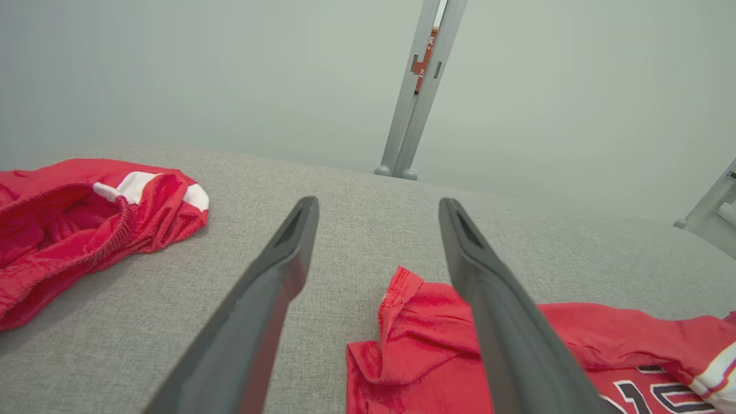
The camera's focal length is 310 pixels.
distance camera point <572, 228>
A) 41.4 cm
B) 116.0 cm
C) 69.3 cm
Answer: A) 41.4 cm
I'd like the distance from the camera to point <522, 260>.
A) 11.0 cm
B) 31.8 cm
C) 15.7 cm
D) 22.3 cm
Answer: B) 31.8 cm
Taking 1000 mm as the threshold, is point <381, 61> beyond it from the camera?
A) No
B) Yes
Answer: A) No
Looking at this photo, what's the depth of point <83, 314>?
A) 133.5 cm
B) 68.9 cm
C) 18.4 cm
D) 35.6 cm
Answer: C) 18.4 cm
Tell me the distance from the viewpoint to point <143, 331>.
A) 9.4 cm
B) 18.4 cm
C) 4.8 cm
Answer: B) 18.4 cm
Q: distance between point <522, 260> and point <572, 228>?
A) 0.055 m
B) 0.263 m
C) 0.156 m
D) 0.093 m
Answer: C) 0.156 m
